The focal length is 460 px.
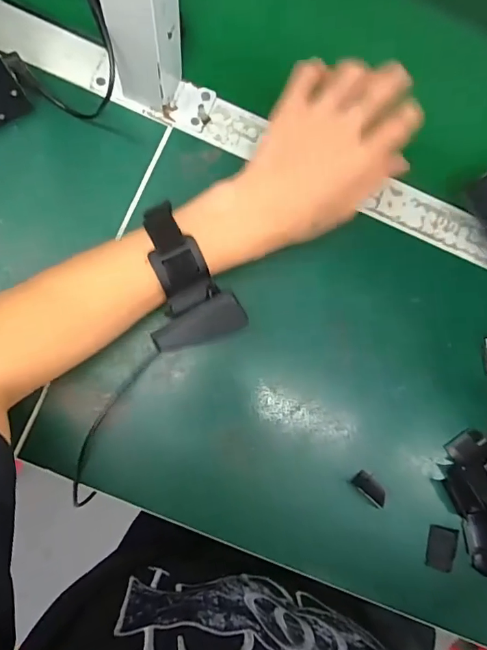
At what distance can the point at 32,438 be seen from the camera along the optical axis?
35.7 centimetres

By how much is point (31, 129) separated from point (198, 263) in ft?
0.63

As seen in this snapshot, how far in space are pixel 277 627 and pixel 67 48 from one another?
46.5cm

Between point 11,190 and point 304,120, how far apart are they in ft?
0.78

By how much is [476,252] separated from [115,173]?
0.32 m

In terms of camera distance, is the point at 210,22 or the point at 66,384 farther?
the point at 210,22

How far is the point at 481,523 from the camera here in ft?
1.22

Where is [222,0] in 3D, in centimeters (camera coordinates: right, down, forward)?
(-2.6, -39.8, 56.0)

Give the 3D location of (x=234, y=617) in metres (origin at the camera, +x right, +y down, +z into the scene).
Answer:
(-0.005, 0.170, 0.267)

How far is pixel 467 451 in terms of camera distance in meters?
0.38

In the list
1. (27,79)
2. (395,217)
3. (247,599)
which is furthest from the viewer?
(395,217)

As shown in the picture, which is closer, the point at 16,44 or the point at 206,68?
the point at 16,44

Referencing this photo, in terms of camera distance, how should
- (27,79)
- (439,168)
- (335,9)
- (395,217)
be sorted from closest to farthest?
(27,79) → (395,217) → (335,9) → (439,168)

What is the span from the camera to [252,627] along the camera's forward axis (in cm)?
26.0

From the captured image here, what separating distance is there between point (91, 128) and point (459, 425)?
40.4 centimetres

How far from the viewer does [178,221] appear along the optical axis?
0.32 m

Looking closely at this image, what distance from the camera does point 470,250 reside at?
406mm

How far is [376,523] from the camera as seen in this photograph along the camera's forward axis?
15.35 inches

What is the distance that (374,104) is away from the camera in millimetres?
316

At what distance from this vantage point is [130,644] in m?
0.23

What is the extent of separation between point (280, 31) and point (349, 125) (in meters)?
0.36

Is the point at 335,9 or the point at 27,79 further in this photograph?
the point at 335,9

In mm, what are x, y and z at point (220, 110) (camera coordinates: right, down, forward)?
(-20, -186, 396)
